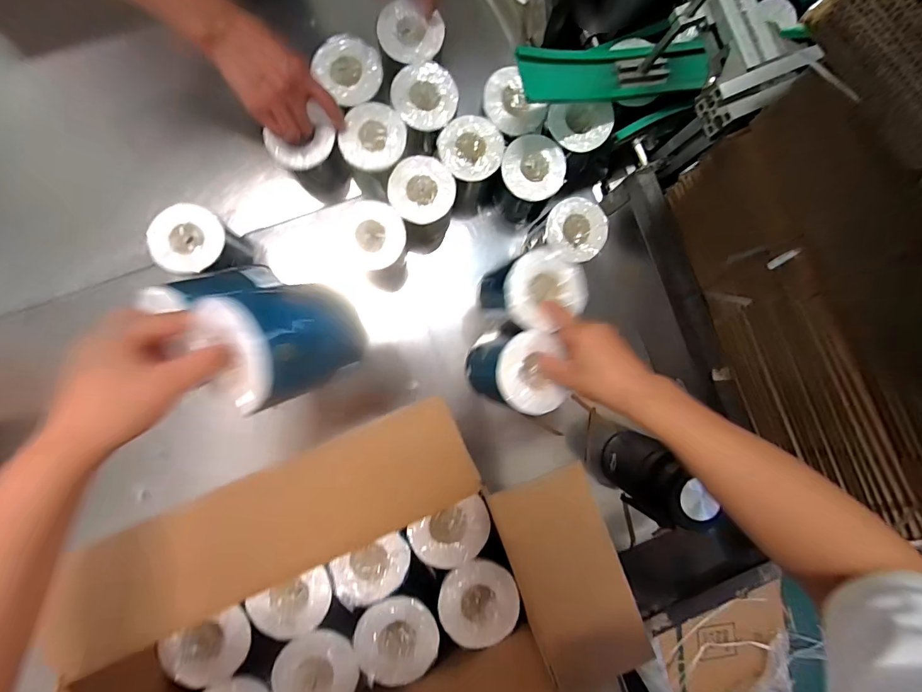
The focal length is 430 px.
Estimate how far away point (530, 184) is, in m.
0.63
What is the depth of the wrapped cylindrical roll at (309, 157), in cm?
65.3
